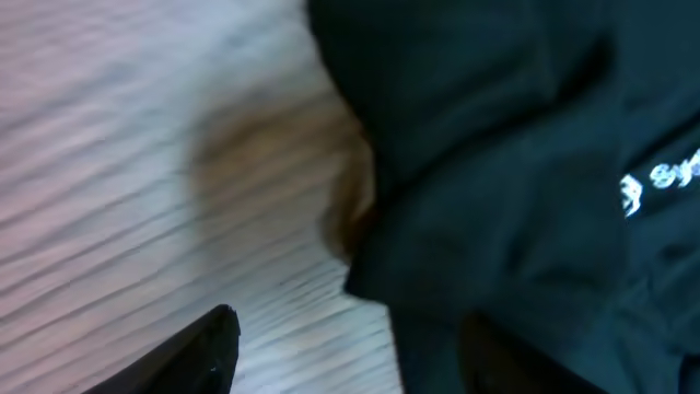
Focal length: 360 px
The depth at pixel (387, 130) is 13 centimeters.
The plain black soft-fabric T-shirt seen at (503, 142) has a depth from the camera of 13 centimeters.
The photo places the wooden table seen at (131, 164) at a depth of 13 centimeters.
